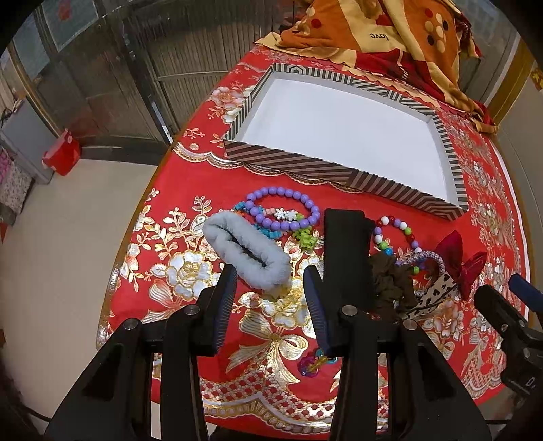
### What's the depth to point (334, 64)?
A) 0.587m B) 0.370m
B

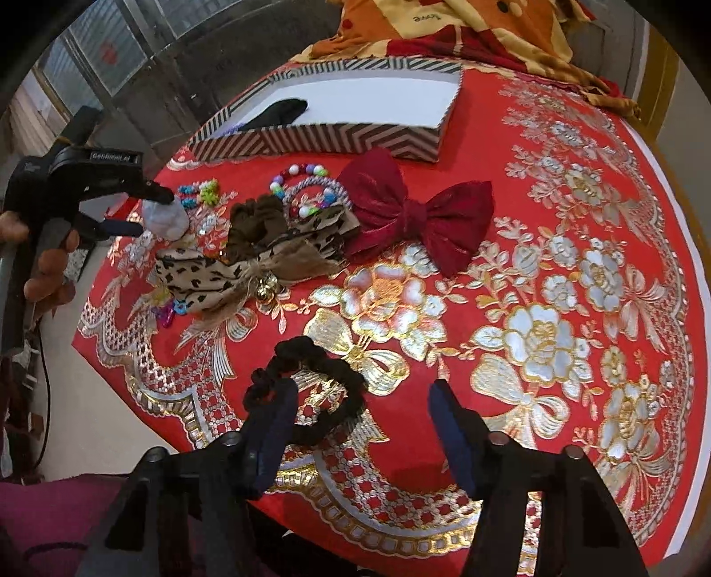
### What's the depth to point (409, 541)?
A) 0.227m B) 0.109m C) 0.475m D) 0.052m
B

